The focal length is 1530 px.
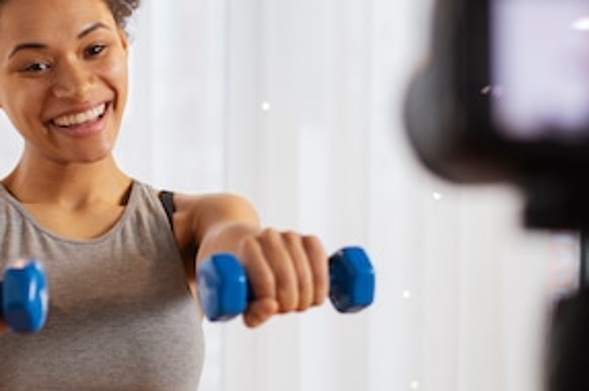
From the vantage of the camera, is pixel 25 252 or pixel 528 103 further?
pixel 25 252

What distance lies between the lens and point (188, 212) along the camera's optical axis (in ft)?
4.42

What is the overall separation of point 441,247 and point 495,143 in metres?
2.38

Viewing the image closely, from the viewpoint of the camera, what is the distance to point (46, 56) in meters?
1.29

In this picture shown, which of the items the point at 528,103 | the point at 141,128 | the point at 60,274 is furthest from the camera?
the point at 141,128

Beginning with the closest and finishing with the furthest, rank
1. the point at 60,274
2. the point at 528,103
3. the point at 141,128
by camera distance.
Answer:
the point at 528,103, the point at 60,274, the point at 141,128

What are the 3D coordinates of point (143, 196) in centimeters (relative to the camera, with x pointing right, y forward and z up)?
(-14, 137, 0)

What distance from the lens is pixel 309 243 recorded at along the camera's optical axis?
99cm

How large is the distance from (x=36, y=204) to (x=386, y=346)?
144cm

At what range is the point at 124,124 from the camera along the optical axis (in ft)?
8.48

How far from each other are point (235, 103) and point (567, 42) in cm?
231

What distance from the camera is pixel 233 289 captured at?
880mm

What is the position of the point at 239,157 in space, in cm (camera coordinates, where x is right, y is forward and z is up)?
(-9, 264, 7)

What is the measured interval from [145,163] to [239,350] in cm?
36

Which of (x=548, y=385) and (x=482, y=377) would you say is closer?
(x=548, y=385)

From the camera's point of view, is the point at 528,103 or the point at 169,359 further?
the point at 169,359

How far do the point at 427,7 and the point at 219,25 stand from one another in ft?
7.61

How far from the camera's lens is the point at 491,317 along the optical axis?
274 centimetres

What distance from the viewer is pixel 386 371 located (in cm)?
271

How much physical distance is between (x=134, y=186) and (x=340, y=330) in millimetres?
1316

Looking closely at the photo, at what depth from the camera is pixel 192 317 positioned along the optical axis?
4.33 feet

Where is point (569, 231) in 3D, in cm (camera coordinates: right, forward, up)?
(7, 37, -1)

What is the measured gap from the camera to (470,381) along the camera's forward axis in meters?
2.73
